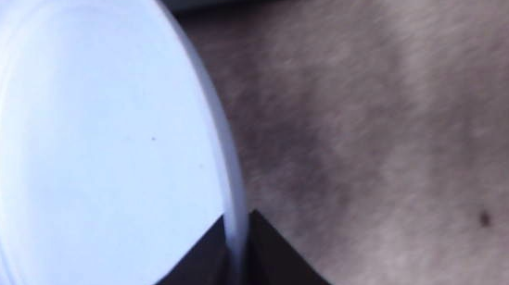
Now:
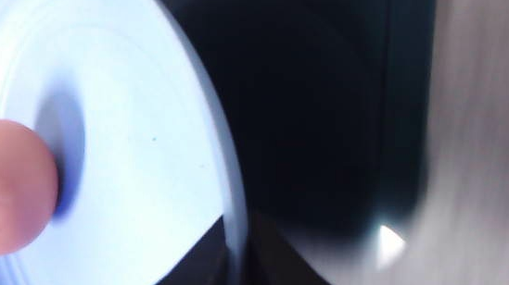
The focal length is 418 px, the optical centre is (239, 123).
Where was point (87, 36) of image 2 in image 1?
out of view
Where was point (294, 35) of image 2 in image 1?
out of view
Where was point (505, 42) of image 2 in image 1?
out of view
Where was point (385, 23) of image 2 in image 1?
out of view
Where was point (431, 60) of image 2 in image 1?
out of view
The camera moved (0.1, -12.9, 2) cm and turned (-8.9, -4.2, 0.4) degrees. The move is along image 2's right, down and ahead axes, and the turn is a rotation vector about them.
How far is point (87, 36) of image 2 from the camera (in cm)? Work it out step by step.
Match in image 1: out of view, so can't triangulate
Depth by eye ≈ 15.8 cm
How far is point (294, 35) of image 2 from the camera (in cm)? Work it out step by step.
Match in image 1: out of view, so can't triangulate
Depth by eye ≈ 15.0 cm
